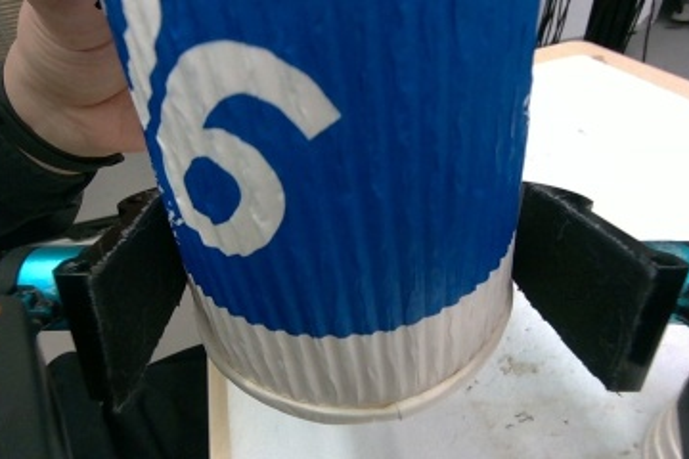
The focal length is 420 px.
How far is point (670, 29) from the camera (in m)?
2.240
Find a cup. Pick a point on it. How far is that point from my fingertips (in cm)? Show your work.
Where the fingertips would meet: pixel (348, 253), depth ≈ 11.2 cm
Cup: pixel (333, 109), depth ≈ 5.4 cm
Ahead = object depth - fingertip depth = 5.4 - 11.2 = -5.8 cm
Right of the fingertips ≈ -0.6 cm
Down from the fingertips ≈ -2.2 cm
Distance = √(ahead² + right² + down²) = √((-5.8)² + (-0.6)² + (-2.2)²) = 6.2 cm
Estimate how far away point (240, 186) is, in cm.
6.3
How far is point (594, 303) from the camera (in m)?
0.078
